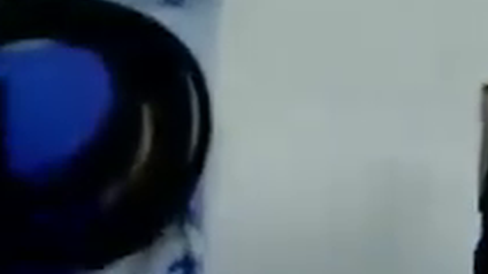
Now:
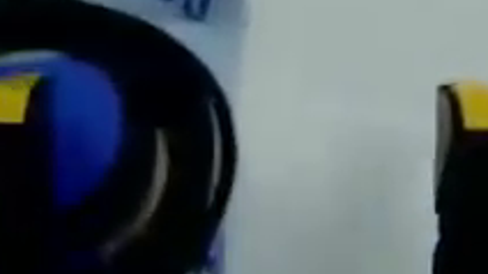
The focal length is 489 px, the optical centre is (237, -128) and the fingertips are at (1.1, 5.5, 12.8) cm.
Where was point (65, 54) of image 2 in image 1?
[60, 41]
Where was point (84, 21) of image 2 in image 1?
[77, 11]
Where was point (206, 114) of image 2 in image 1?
[184, 85]
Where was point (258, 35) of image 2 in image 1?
[232, 18]
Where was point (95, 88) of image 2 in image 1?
[86, 69]
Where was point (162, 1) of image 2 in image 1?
out of view
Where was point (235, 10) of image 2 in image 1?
out of view
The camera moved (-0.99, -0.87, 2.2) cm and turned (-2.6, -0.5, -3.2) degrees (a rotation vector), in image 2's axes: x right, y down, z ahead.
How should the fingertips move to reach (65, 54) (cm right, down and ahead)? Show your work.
Same point in image 1: (60, 41)
Lens distortion: large, but it has little effect on this depth
Corrected for the turn = (60, 41) rotated by (2.6, 0.5, 3.2) degrees = (59, 6)
Parallax in y = 6 - 54 = -48 px
Pixels from centre = 6 - (-128) = 134 px
Depth = (focal length * move down - pixels from centre * move ahead) / parallax = (489 * (-0.87) - 134 * 2.2) / (-48) = (-425.43 - 294.8) / (-48) = -720.23 / (-48) = 15.0 cm
Right of the camera ~ -5.8 cm
Down from the camera ~ 6.1 cm
From the fingertips = (right, down, depth) - fingertips = (-5.8, 6.1, 15.0) - (1.1, 5.5, 12.8) = (-6.9, 0.6, 2.2) cm
Between the fingers? no
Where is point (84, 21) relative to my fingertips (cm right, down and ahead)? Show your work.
Same point in image 1: (77, 11)
Lens distortion: large, but it has little effect on this depth
Corrected for the turn = (77, 11) rotated by (2.6, 0.5, 3.2) degrees = (77, -22)
Parallax in y = -22 - 21 = -43 px
Pixels from centre = -22 - (-128) = 106 px
Depth = (focal length * move down - pixels from centre * move ahead) / parallax = (489 * (-0.87) - 106 * 2.2) / (-43) = (-425.43 - 233.2) / (-43) = -658.63 / (-43) = 15.3 cm
Right of the camera ~ -5.2 cm
Down from the camera ~ 5.0 cm
From the fingertips = (right, down, depth) - fingertips = (-5.2, 5.0, 15.3) - (1.1, 5.5, 12.8) = (-6.3, -0.5, 2.5) cm
Between the fingers? no
